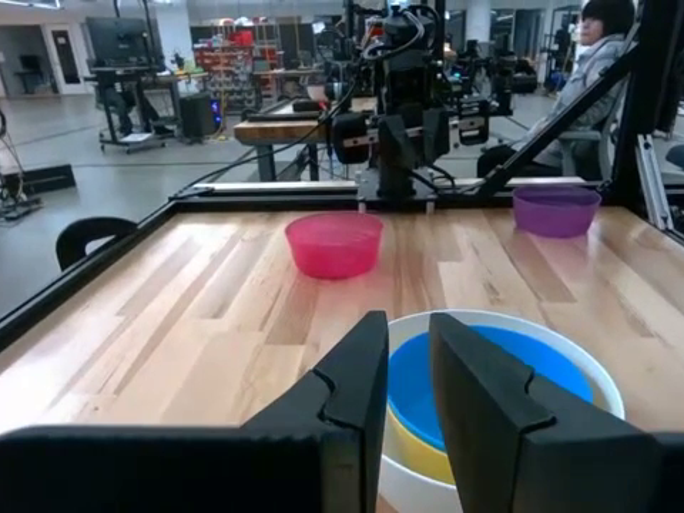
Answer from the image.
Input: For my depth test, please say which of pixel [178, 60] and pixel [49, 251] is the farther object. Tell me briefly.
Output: Pixel [178, 60], by depth.
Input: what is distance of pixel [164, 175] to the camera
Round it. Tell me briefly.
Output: Close to 4.1 m.
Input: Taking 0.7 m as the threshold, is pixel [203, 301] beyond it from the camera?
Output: no
